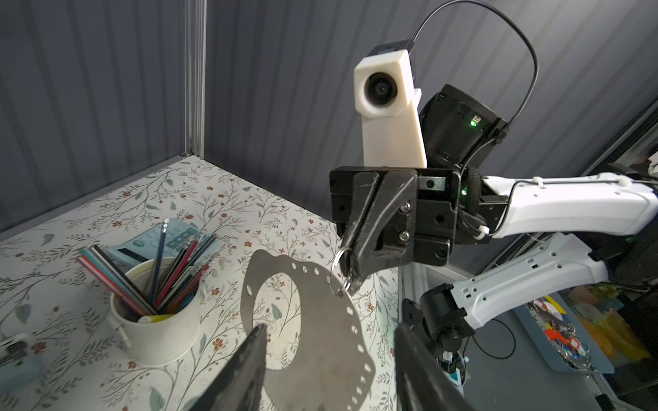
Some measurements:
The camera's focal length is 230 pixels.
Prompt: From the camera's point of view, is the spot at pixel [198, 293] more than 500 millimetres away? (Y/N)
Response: N

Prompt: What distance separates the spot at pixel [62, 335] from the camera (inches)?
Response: About 12.6 inches

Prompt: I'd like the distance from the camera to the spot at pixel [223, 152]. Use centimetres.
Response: About 76.3 centimetres

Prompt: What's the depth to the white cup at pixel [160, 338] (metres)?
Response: About 0.289 metres

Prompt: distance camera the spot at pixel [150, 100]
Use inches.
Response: About 22.5 inches

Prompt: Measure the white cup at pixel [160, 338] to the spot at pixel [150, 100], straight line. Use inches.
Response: About 21.3 inches

